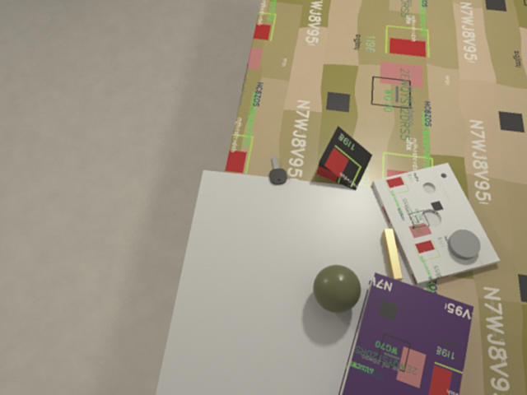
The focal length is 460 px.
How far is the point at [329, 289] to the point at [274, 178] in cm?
Approx. 19.1 cm.
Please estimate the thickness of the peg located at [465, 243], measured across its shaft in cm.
Approx. 3.8 cm.
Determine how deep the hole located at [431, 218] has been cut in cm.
Approx. 0.5 cm.
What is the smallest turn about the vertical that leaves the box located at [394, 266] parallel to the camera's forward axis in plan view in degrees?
Approx. 4 degrees.
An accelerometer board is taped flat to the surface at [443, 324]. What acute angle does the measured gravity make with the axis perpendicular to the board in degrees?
Approx. 0 degrees.
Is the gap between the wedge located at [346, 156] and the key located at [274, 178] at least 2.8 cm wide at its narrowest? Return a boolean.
True
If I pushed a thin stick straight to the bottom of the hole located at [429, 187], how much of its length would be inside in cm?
Approx. 0.5 cm.
